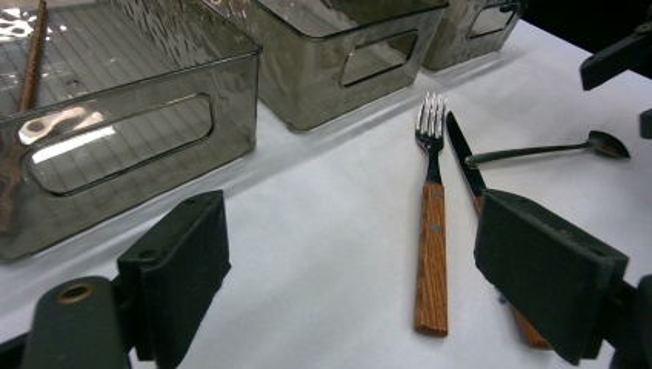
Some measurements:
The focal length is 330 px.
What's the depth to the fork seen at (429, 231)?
0.20 m
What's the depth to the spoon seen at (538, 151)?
0.28 m
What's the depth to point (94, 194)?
0.16 m
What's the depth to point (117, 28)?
0.30 m
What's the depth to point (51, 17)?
0.30 m
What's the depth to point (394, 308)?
0.18 m
